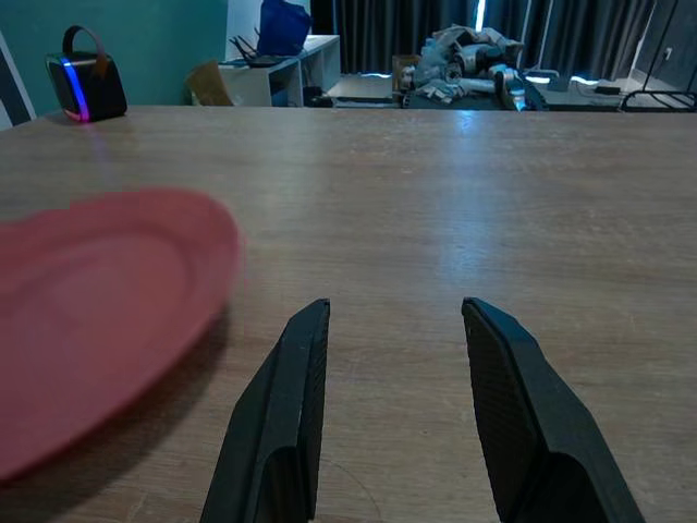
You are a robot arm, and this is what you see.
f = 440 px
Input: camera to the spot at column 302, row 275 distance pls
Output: about 272 mm
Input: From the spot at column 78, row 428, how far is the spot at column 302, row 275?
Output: about 139 mm
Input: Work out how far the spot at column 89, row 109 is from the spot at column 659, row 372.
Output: about 671 mm
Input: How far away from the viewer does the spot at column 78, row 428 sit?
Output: about 170 mm
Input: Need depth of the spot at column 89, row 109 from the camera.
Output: about 582 mm
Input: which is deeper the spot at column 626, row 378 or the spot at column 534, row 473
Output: the spot at column 626, row 378
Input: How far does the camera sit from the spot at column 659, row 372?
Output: about 198 mm
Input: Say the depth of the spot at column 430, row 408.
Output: about 184 mm
